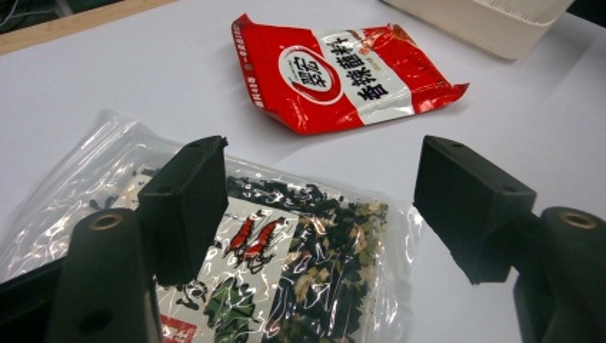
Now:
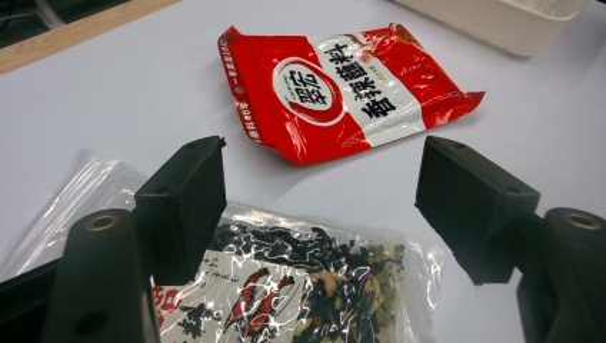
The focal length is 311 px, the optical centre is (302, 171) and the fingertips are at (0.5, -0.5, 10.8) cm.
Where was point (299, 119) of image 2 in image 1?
[301, 97]
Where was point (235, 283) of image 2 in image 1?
[235, 220]
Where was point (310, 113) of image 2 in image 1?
[310, 93]
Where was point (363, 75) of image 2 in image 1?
[361, 64]
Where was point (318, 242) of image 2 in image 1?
[311, 195]
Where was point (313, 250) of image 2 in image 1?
[306, 201]
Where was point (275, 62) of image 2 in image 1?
[281, 48]
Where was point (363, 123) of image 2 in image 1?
[358, 104]
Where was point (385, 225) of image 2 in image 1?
[372, 187]
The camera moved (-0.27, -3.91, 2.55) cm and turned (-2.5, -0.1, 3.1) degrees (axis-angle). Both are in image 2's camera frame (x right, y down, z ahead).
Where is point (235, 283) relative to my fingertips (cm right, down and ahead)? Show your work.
Match in image 1: (235, 220)
Lens distortion: small
With the camera's turn undone = (235, 220) rotated by (2.5, 0.1, -3.1) degrees = (238, 210)
Disparity in y = 210 - 283 = -73 px
Pixels from centre = 210 - 171 = 39 px
Depth = (focal length × move down - pixels from centre × move ahead) / disparity = (311 × (-3.91) - 39 × 2.55) / (-73) = (-1216.01 - 99.45) / (-73) = -1315.46 / (-73) = 18.0 cm
Right of the camera = (x - centre x) × depth / focal length = (235 - 302) × 18.0 / 311 = -3.9 cm
Down from the camera = (y - centre y) × depth / focal length = (283 - 171) × 18.0 / 311 = 6.5 cm
From the fingertips = (right, down, depth) - fingertips = (-3.9, 6.5, 18.0) - (0.5, -0.5, 10.8) = (-4.4, 7.0, 7.2) cm
Between the fingers? no
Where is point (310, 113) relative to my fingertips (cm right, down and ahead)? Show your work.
Match in image 1: (310, 93)
Lens distortion: small
With the camera's turn undone = (310, 93) rotated by (2.5, 0.1, -3.1) degrees = (306, 78)
Disparity in y = 78 - 113 = -35 px
Pixels from centre = 78 - 171 = -93 px
Depth = (focal length × move down - pixels from centre × move ahead) / disparity = (311 × (-3.91) - (-93) × 2.55) / (-35) = (-1216.01 - (-237.15)) / (-35) = -978.86 / (-35) = 28.0 cm
Right of the camera = (x - centre x) × depth / focal length = (310 - 302) × 28.0 / 311 = 0.7 cm
Down from the camera = (y - centre y) × depth / focal length = (113 - 171) × 28.0 / 311 = -5.2 cm
From the fingertips = (right, down, depth) - fingertips = (0.7, -5.2, 28.0) - (0.5, -0.5, 10.8) = (0.2, -4.7, 17.2) cm
Between the fingers? no
